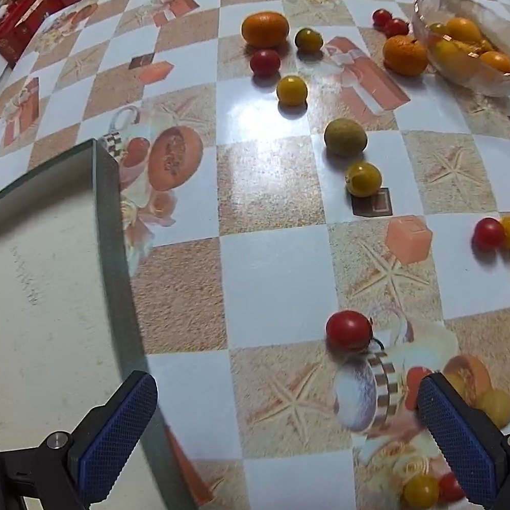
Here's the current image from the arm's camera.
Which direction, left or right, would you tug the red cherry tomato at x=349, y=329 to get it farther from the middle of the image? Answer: right
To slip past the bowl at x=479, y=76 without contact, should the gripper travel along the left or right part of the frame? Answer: left
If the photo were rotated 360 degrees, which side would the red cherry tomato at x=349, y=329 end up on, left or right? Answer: right
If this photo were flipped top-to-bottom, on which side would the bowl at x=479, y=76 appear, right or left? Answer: right
